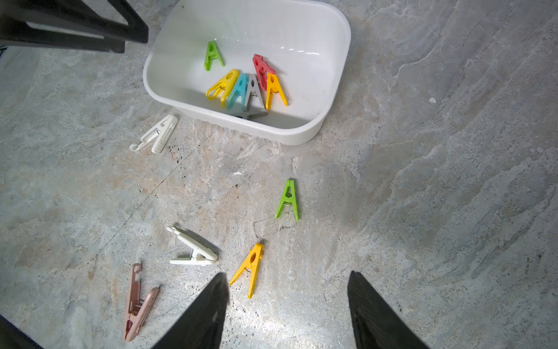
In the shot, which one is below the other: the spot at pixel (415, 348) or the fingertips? The spot at pixel (415, 348).
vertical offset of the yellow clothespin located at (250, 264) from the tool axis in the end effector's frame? 10.5 centimetres down.
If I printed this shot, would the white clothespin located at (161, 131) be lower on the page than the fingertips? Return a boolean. False.
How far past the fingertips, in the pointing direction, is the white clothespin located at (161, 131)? 23.0 centimetres.
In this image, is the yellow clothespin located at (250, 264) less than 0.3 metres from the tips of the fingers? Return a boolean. True
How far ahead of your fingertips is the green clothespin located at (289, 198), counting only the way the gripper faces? 14.3 centimetres.
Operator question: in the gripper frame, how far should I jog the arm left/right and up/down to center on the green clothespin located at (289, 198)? 0.6 centimetres to the right / 4.8 centimetres down.
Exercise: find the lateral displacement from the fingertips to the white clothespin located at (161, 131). 18.9 centimetres to the left.
